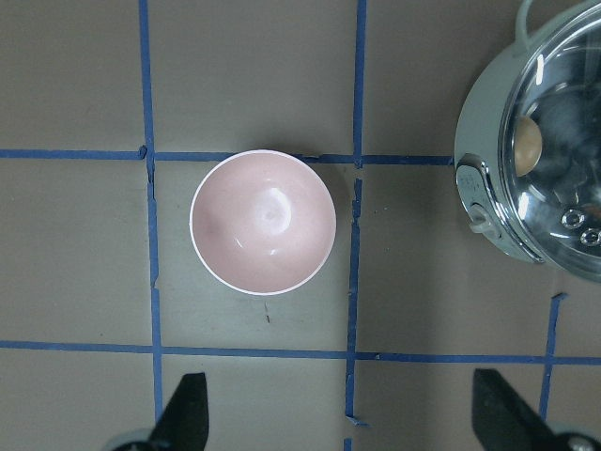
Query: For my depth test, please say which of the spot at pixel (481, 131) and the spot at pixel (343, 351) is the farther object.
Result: the spot at pixel (343, 351)
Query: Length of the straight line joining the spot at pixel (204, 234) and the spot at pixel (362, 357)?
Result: 243 mm
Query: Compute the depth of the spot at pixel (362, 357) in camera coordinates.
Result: 530 mm
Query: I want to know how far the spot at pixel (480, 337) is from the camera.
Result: 521 mm
